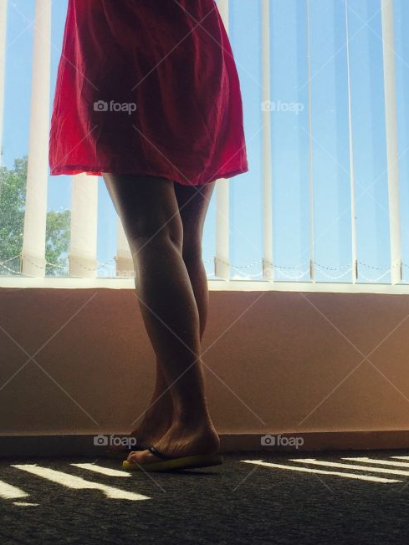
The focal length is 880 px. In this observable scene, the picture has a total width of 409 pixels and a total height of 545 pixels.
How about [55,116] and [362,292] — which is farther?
[362,292]

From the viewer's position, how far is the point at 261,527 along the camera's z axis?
0.98 metres

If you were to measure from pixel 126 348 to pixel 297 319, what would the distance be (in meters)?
0.41

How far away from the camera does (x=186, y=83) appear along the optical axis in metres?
1.64

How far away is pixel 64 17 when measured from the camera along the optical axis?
6.99 ft

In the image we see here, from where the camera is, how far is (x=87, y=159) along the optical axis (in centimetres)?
161

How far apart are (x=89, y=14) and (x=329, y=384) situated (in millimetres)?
1041

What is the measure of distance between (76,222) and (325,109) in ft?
2.27

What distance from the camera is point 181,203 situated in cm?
171

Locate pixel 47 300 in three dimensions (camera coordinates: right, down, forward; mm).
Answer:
(-354, 62, 2030)

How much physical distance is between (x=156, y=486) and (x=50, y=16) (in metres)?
1.24

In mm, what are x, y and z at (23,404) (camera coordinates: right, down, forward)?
(-395, 288, 1989)

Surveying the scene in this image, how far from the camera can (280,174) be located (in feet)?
7.21

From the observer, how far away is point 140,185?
1.57m

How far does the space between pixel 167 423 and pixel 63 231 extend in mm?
617

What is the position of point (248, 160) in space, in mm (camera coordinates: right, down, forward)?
(110, -279, 2169)

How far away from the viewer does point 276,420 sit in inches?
82.3

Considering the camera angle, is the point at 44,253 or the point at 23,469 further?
the point at 44,253

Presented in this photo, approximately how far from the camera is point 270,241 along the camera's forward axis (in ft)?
7.12

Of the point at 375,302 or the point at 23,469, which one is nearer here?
the point at 23,469

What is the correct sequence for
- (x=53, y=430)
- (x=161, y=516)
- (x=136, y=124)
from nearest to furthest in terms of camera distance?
(x=161, y=516)
(x=136, y=124)
(x=53, y=430)

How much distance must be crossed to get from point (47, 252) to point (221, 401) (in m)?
0.54

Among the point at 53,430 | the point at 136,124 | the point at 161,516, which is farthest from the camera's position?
the point at 53,430
